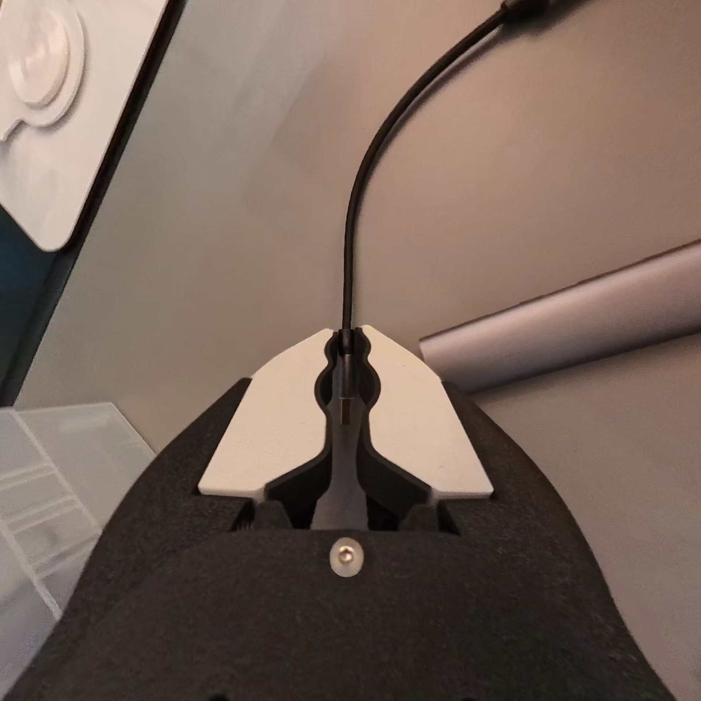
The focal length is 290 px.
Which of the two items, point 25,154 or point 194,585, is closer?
point 194,585

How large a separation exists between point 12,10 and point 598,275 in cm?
41.9

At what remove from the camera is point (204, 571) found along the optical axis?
0.047 meters

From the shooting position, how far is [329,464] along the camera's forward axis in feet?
0.239

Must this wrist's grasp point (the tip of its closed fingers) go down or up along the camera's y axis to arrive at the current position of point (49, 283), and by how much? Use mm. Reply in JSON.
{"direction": "up", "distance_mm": 43}

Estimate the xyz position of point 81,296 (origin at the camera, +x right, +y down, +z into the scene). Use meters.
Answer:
(-0.199, -0.040, 0.217)

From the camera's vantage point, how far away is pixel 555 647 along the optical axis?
41 millimetres

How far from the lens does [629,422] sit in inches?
4.43

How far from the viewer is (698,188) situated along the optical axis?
10.3 cm

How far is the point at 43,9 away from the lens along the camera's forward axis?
197mm

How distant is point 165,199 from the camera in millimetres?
185

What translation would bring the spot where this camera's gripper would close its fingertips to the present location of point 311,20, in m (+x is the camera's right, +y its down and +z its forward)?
(-0.018, -0.156, 0.003)

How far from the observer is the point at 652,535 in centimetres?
11.2

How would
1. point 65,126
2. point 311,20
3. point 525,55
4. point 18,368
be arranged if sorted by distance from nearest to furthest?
1. point 525,55
2. point 311,20
3. point 65,126
4. point 18,368

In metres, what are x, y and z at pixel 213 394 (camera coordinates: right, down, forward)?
(-0.084, 0.027, 0.180)

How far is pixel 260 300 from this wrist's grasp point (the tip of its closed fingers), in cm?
5.8

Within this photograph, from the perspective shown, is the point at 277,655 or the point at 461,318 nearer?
the point at 277,655

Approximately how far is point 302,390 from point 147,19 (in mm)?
253

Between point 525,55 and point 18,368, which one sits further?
point 18,368

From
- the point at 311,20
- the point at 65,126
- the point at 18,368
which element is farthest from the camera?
the point at 18,368

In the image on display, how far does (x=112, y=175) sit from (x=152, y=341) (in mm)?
119

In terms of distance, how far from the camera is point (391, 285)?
141 millimetres

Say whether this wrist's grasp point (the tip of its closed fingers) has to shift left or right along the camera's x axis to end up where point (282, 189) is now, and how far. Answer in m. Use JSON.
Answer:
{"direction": "left", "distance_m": 0.036}

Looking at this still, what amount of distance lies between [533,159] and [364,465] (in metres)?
0.135

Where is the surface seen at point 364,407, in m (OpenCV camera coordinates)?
(0.007, 0.029, 0.148)

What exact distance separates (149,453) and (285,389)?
0.164m
